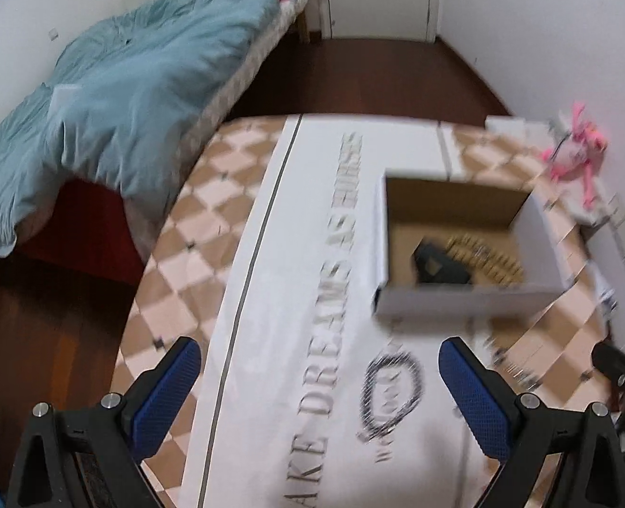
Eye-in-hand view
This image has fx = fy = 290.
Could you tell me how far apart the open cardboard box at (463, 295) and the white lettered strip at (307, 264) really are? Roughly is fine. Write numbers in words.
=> sixteen centimetres
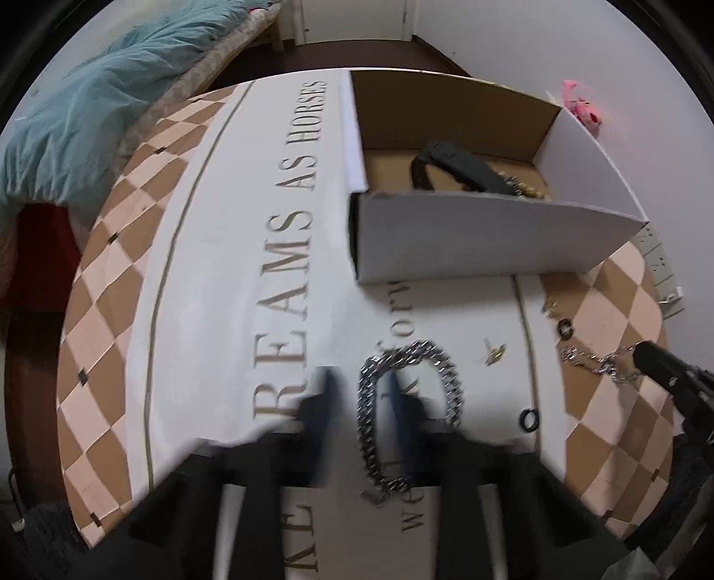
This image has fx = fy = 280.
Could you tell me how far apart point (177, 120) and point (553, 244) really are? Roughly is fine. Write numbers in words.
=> forty centimetres
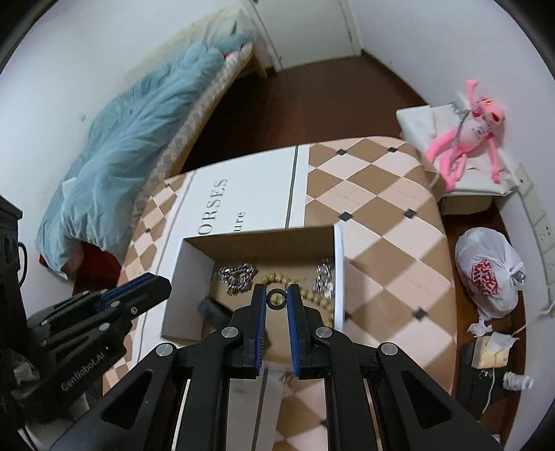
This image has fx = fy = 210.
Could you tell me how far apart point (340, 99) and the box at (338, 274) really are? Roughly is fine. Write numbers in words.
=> one hundred forty centimetres
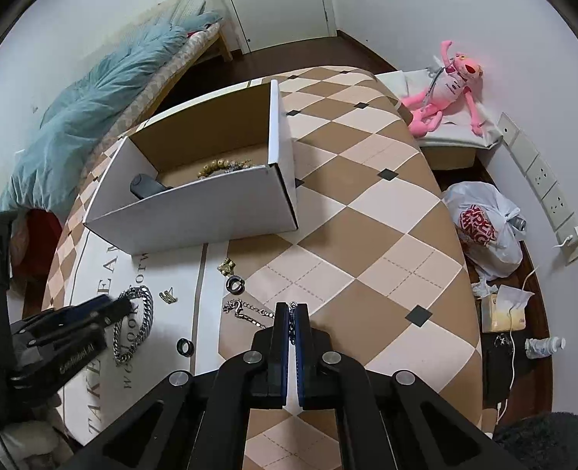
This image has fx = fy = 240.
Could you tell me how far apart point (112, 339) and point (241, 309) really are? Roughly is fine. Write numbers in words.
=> fifteen centimetres
